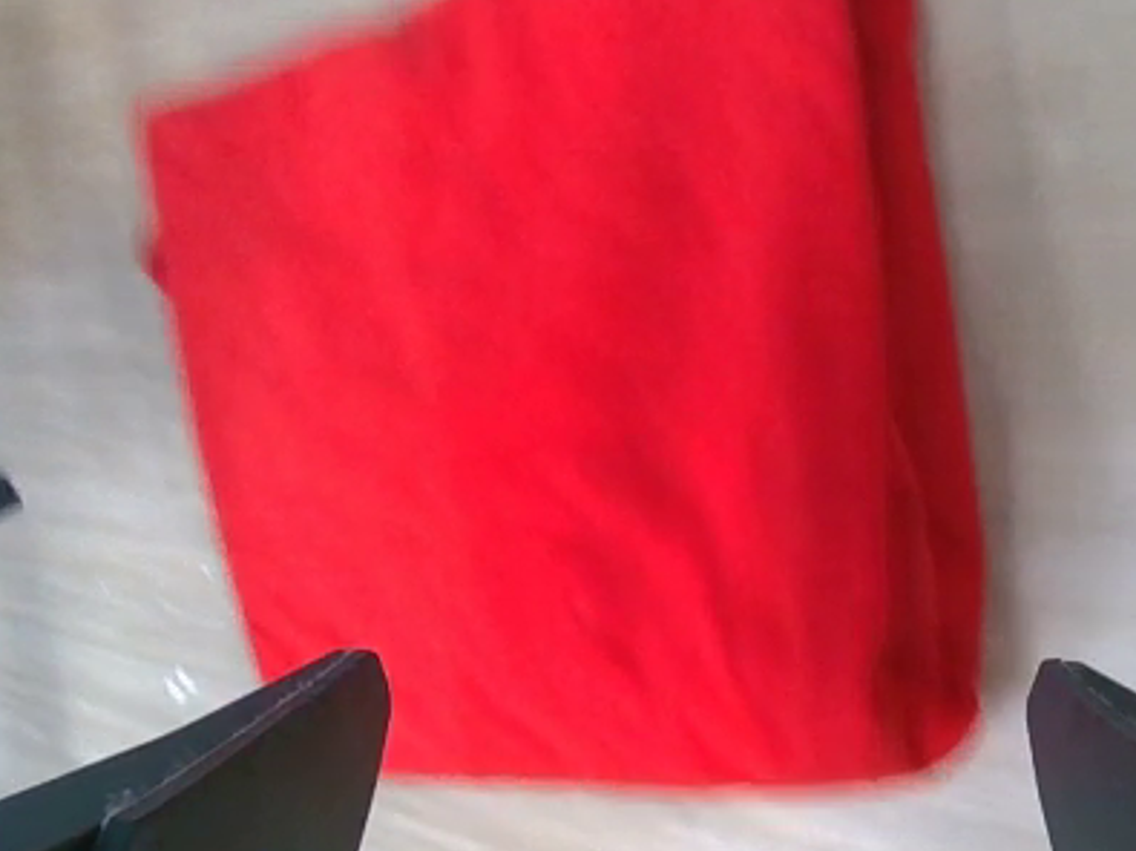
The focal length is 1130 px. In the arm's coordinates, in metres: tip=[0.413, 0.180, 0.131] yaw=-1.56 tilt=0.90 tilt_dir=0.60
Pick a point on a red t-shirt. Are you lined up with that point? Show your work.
Red t-shirt: pixel (573, 349)
Going straight down, the gripper lands at: (989, 571)
Error right in the image ≈ -0.081 m
Error up in the image ≈ 0.044 m
Image right, in the arm's axes = (cos(yaw), sin(yaw)) = (cos(-1.56), sin(-1.56)) = (0.011, -1.000)
Image up, in the arm's axes = (-sin(yaw), cos(yaw)) = (1.000, 0.011)
Move = error right * image right + error up * image up = -0.081 * (0.011, -1.000) + 0.044 * (1.000, 0.011) = (0.043, 0.081) m
Target = tip + move = (0.413, 0.180) + (0.043, 0.081) = (0.456, 0.261) m
Distance to move = sqrt(0.043^2 + 0.081^2) = 0.092 m
Lined up (within 0.02 m)? 0.092 >= 0.02, so no
